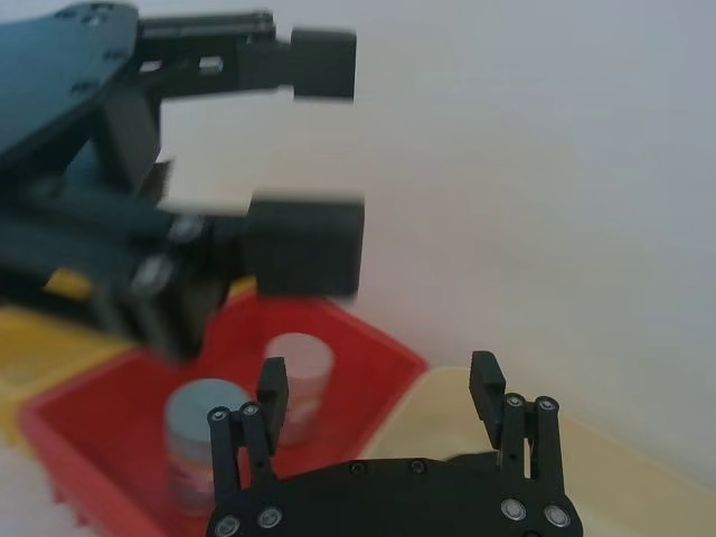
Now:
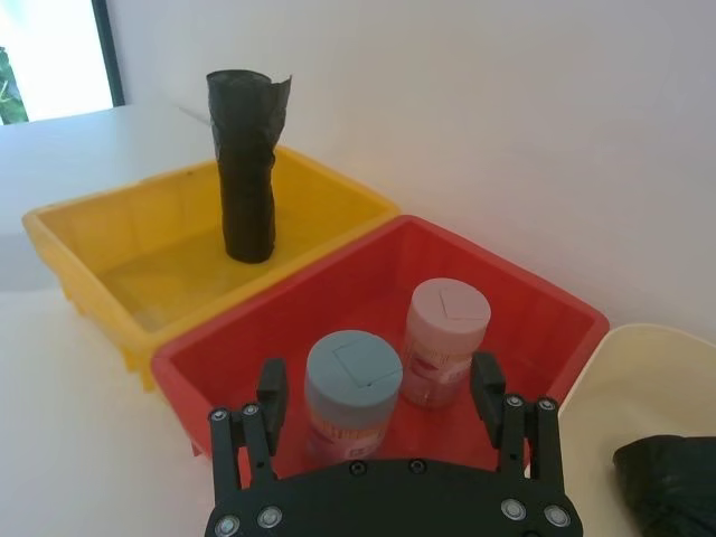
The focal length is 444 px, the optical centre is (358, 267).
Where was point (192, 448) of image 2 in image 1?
[53, 497]
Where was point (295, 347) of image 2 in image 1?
[165, 396]
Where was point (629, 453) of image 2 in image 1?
hidden
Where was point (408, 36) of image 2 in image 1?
[279, 127]
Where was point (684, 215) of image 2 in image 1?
[482, 282]
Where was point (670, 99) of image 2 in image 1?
[465, 197]
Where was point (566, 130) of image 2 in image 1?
[399, 213]
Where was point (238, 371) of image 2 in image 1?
[106, 421]
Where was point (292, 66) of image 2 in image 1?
[177, 137]
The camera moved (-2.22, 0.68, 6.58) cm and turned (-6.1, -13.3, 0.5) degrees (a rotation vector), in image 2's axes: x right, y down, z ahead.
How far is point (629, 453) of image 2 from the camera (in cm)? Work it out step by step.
In image 1: hidden, so can't triangulate
Estimated depth ≈ 26.6 cm
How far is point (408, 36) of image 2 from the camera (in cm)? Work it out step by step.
In image 1: (279, 127)
Lens distortion: small
With the camera's turn undone = (279, 127) rotated by (6.1, 13.3, -0.5) degrees = (380, 76)
Disparity in y = 76 − 36 = 40 px
Pixels from centre = 76 − 267 = -191 px
Depth = (focal length × move down − pixels from centre × move ahead) ÷ disparity = (444 × 0.68 − (-191) × 6.58) ÷ 40 = (301.92 − (-1256.78)) ÷ 40 = 1558.7 ÷ 40 = 39.0 cm
